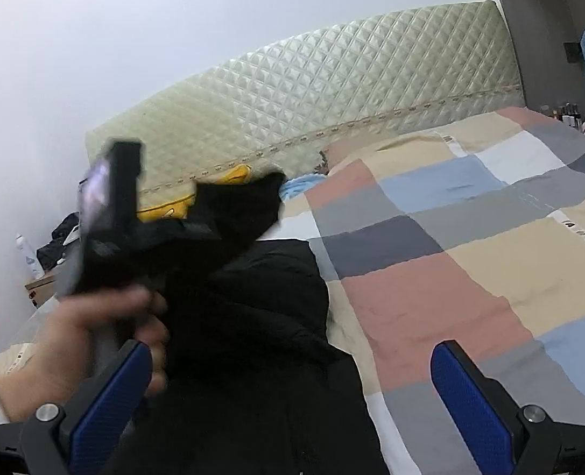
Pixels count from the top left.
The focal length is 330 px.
Under 0.1 meters from the camera, the surface at (502, 420)? True or false?
True.
What's the camera depth reading for the checked bedspread near (483, 269)? Measure in metres.
Close to 0.417 meters.
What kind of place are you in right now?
I'm at a bed with a pastel checked cover, in what looks like a bedroom.
Checking: how far is the surface at (104, 28) from my camera right now? Measure in metres.
I'd say 1.049 meters.
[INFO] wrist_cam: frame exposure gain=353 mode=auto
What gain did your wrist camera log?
A gain of 353.
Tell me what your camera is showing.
A blurry hand holds a dark object up close, with black fabric lying on a bed behind it and a pale padded headboard at the back.
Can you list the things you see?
I see a blurry hand with a dark object, black fabric, a checked bedspread, a padded headboard and something yellow.
What depth does the camera see the headboard near (322, 91) at? Measure in metres.
I'd say 1.023 meters.
